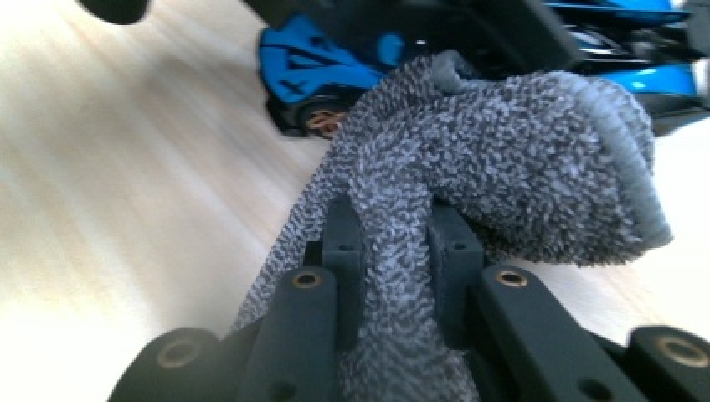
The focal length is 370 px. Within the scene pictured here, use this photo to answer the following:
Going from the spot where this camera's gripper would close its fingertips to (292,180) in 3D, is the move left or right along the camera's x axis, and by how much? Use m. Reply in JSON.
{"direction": "left", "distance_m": 0.031}

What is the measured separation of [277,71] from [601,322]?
0.430ft

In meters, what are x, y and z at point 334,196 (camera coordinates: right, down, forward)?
(-0.005, -0.001, 0.093)

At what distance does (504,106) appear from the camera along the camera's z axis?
72mm

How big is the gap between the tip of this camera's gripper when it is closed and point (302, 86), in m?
0.052

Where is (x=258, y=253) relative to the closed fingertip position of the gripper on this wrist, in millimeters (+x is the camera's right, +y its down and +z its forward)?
(-41, 11, 9)

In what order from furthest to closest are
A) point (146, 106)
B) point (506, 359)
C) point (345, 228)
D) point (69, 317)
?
point (146, 106), point (69, 317), point (345, 228), point (506, 359)

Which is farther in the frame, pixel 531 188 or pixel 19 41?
pixel 19 41

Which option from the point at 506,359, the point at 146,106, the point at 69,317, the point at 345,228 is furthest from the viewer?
the point at 146,106

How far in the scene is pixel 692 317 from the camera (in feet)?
0.358

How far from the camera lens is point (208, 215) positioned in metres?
0.127

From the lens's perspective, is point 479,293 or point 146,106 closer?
point 479,293

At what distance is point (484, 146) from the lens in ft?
0.242

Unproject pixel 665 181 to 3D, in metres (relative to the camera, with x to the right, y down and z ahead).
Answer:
(0.107, -0.006, 0.124)

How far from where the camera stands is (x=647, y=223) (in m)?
0.064

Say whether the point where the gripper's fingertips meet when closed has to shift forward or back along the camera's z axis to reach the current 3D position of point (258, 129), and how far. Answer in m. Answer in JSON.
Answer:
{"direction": "forward", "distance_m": 0.026}

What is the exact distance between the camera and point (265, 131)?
138mm

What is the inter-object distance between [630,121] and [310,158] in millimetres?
95

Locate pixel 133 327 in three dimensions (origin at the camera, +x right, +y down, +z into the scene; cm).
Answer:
(-7.0, 4.0, 11.5)

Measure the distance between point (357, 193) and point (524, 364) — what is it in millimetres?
49

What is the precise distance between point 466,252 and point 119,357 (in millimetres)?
110

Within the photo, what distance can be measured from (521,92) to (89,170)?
147 millimetres

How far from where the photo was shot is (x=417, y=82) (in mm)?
83

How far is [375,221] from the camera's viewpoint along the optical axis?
8.2cm

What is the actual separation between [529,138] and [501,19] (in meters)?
0.023

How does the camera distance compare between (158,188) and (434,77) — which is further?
(158,188)

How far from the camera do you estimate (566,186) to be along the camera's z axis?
0.067m
